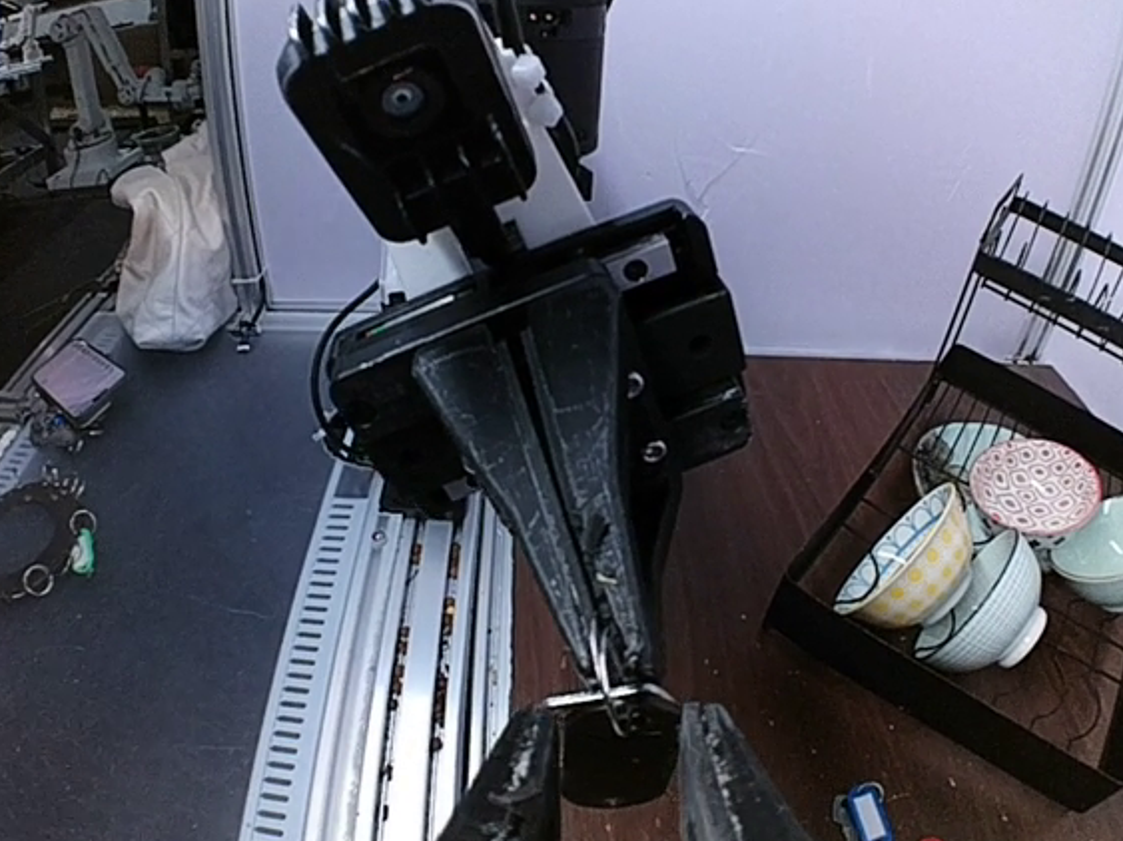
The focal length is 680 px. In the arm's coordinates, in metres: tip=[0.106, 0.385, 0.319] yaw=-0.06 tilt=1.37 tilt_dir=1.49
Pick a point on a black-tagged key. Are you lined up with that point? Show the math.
Black-tagged key: pixel (611, 760)
Going straight down, the gripper lands at: (608, 780)
Offset right in the image ≈ 0.000 m
Offset up in the image ≈ 0.003 m
Image right, in the arm's axes = (cos(yaw), sin(yaw)) = (cos(-0.06), sin(-0.06)) = (0.998, -0.060)
Image up, in the arm's axes = (-sin(yaw), cos(yaw)) = (0.060, 0.998)
Move = offset right × image right + offset up × image up = 0.000 × (0.998, -0.060) + 0.003 × (0.060, 0.998) = (0.000, 0.003) m
Target = tip + move = (0.106, 0.385) + (0.000, 0.003) = (0.106, 0.388) m
Distance to move = √(0.000² + 0.003²) = 0.003 m
Lined up (within 0.02 m)? 0.003 < 0.02, so yes
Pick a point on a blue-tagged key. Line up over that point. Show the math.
Blue-tagged key: pixel (866, 824)
Going straight down, the gripper lands at: (608, 780)
Offset right in the image ≈ 0.180 m
Offset up in the image ≈ 0.066 m (as if seen from straight overhead; perspective puts the point's pixel below the landing spot)
Image right, in the arm's axes = (cos(yaw), sin(yaw)) = (cos(-0.06), sin(-0.06)) = (0.998, -0.060)
Image up, in the arm's axes = (-sin(yaw), cos(yaw)) = (0.060, 0.998)
Move = offset right × image right + offset up × image up = 0.180 × (0.998, -0.060) + 0.066 × (0.060, 0.998) = (0.184, 0.055) m
Target = tip + move = (0.106, 0.385) + (0.184, 0.055) = (0.290, 0.440) m
Distance to move = √(0.184² + 0.055²) = 0.192 m
Lined up before the move (within 0.02 m)? 0.192 ≥ 0.02, so no
